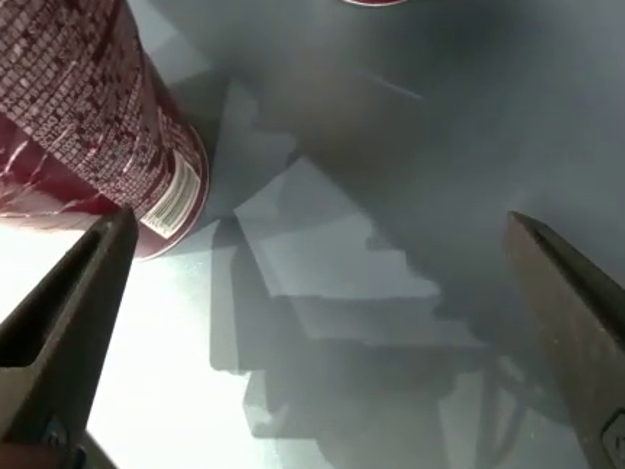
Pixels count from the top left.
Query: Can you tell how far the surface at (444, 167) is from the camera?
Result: Roughly 20.8 centimeters.
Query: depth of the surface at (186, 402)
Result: Roughly 18.0 centimeters.
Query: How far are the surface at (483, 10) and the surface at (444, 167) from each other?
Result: Roughly 7.9 centimeters.
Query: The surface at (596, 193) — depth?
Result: Roughly 21.3 centimeters.
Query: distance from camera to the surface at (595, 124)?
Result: Roughly 22.0 centimeters.
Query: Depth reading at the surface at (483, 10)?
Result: Roughly 22.4 centimeters.
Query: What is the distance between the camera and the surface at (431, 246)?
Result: Roughly 20.1 centimeters.
